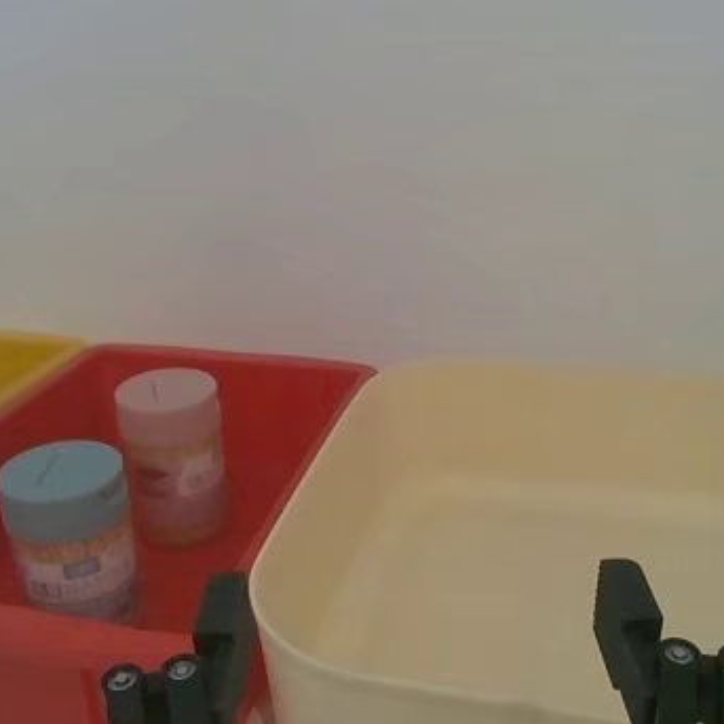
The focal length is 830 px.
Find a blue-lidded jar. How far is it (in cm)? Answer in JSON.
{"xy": [62, 488], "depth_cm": 31.7}
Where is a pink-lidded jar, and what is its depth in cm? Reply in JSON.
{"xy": [165, 404], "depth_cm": 39.0}
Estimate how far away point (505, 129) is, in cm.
46.5
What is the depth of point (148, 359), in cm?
48.4
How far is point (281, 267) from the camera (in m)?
0.526
